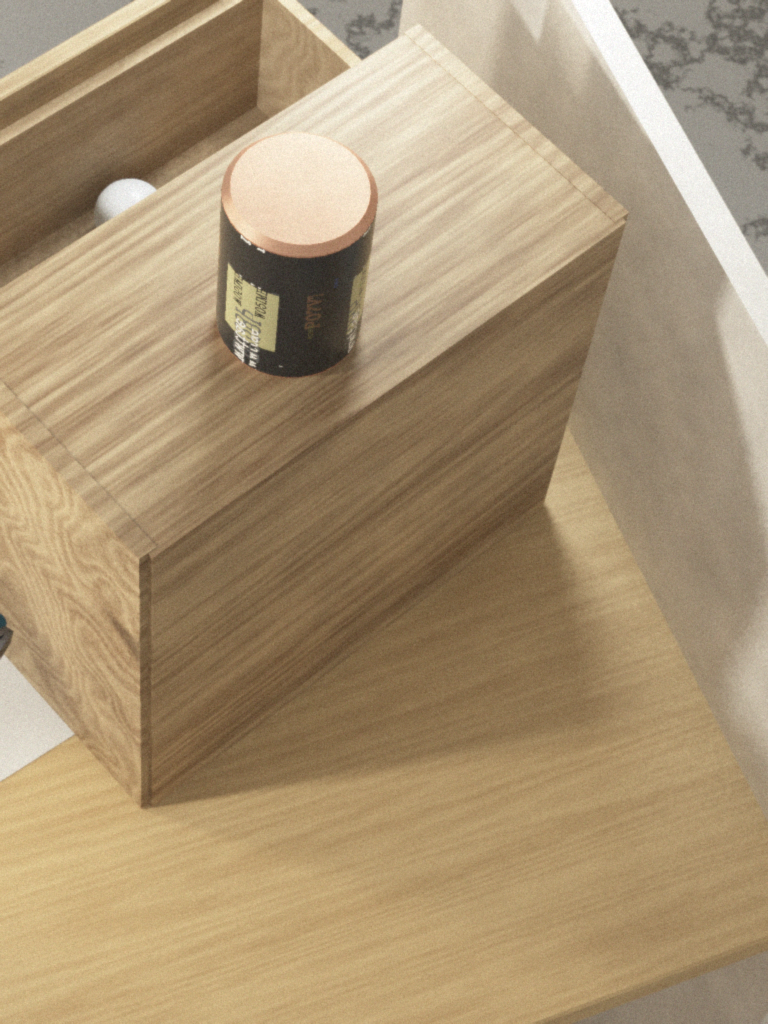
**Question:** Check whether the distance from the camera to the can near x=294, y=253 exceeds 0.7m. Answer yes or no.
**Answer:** Yes.

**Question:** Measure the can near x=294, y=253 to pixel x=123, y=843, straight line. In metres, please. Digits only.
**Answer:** 0.44

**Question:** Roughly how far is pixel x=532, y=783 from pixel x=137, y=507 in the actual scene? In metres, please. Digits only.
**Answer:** 0.39

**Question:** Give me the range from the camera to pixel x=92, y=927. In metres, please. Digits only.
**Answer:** 1.32

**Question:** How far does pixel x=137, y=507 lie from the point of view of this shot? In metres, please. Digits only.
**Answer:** 1.11

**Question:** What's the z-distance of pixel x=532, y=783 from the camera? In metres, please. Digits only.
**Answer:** 1.39

